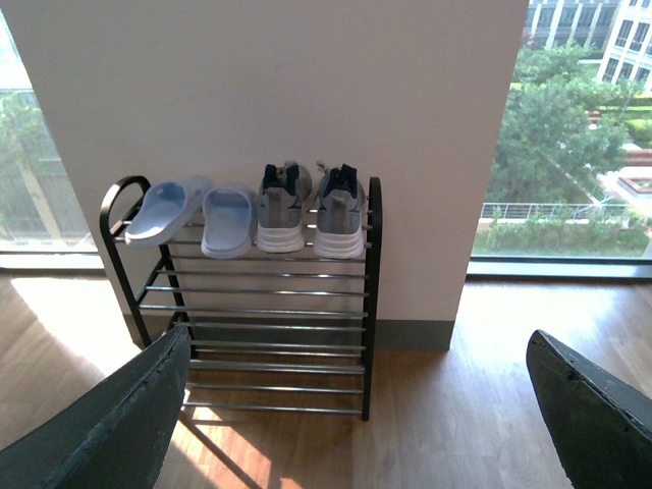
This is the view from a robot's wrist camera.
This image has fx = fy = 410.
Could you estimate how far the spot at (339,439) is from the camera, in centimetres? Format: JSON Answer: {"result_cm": 91.5}
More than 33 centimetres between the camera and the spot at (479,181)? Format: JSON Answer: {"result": true}
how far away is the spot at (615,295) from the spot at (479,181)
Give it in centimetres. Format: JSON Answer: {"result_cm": 90.1}
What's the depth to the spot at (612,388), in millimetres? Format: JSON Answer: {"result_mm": 77}
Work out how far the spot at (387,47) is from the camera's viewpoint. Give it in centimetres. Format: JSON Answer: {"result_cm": 67.8}
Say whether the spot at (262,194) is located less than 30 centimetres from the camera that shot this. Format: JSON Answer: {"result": false}
